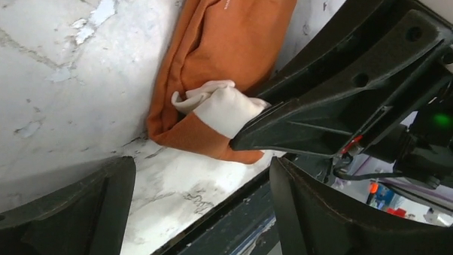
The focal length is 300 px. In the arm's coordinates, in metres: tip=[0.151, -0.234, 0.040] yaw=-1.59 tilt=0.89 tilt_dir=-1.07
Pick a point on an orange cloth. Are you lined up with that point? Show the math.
Orange cloth: at (229, 33)
Where the gripper would land if lowered vertically: (176, 150)
Offset right in the picture: about 0.036 m
Offset up in the picture: about 0.058 m
Picture right, in the arm's axes = (cos(yaw), sin(yaw)) = (cos(-1.59), sin(-1.59)) = (-0.019, -1.000)
Picture up, in the arm's axes = (-sin(yaw), cos(yaw)) = (1.000, -0.019)
Move = offset right * picture right + offset up * picture up = 0.036 * (-0.019, -1.000) + 0.058 * (1.000, -0.019) = (0.057, -0.037) m
Goal = tip + move = (0.151, -0.234) + (0.057, -0.037) = (0.208, -0.271) m
Distance to move = sqrt(0.057^2 + (-0.037)^2) = 0.068 m
Lined up (within 0.02 m)? 0.068 >= 0.02, so no
